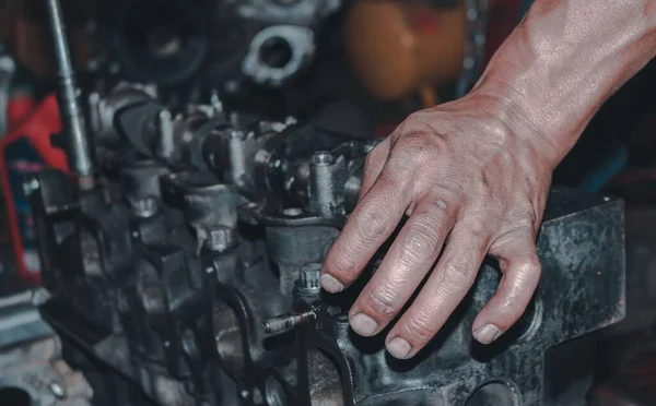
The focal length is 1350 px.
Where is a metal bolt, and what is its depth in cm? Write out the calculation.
Location: (288, 321)
Edge pixels: (265, 327), (316, 314)
Size in the image = sqrt((316 - 265)^2 + (327 - 314)^2) = 53 px
Actual size: about 3.3 cm
Distance = focal length * actual size / size in the image = 1350 * 3.3 / 53 = 84.1 cm
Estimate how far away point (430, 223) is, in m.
0.814
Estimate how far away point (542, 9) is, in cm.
90.9
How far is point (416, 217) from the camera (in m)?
0.818
